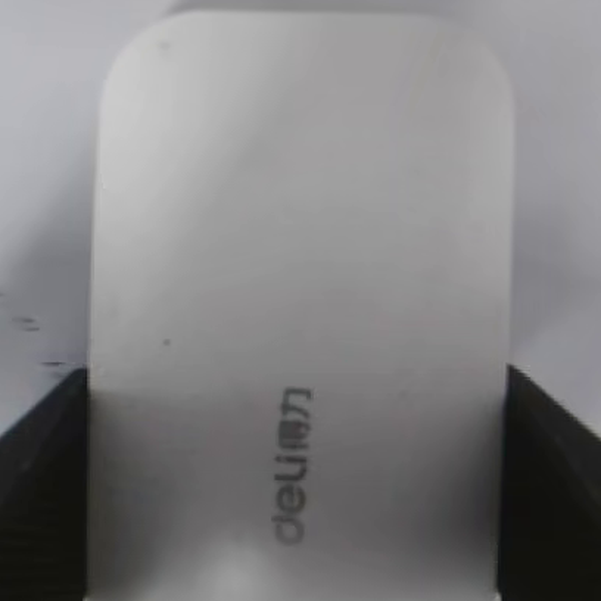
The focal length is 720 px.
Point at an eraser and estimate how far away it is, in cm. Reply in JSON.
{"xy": [302, 232], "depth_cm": 10.3}
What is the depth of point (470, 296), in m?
0.104
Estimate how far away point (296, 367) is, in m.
0.103
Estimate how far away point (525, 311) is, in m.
0.157
